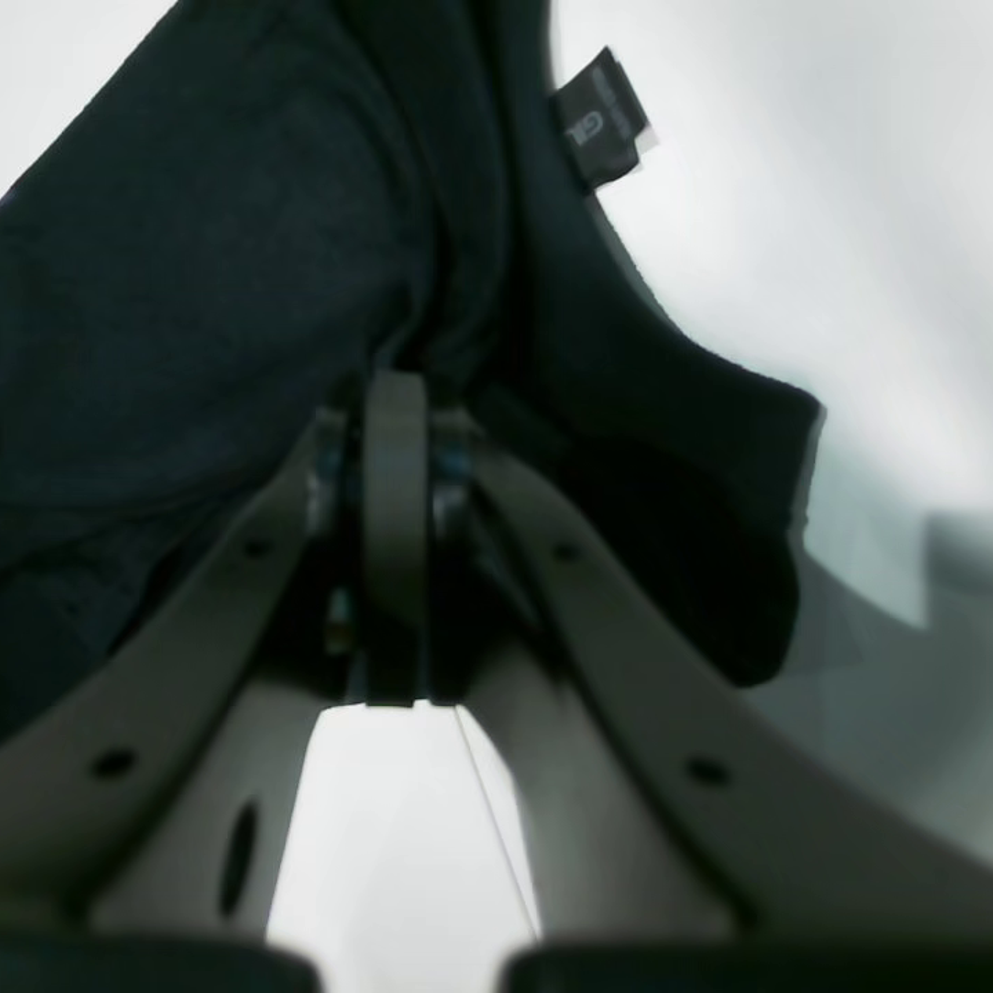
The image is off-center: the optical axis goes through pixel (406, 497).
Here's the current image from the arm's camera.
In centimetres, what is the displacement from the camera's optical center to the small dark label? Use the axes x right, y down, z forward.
(4.6, -8.8, 17.4)
